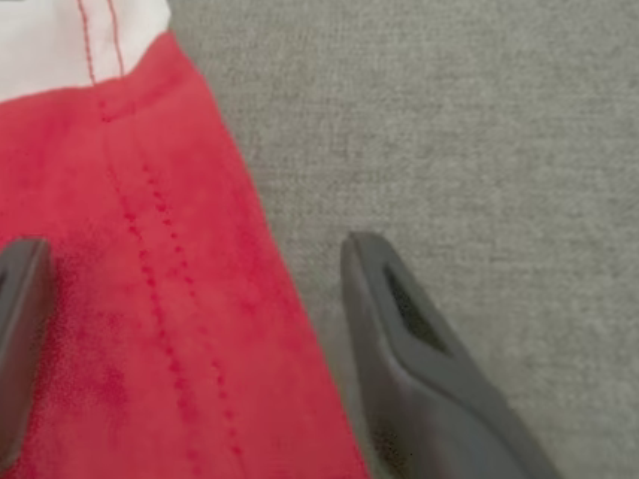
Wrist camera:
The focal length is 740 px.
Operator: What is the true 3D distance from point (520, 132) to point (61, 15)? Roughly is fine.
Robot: 9 cm.
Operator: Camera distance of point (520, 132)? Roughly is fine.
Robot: 12 cm.
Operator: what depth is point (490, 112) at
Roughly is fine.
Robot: 12 cm.
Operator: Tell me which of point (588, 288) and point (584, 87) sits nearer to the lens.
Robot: Point (588, 288).
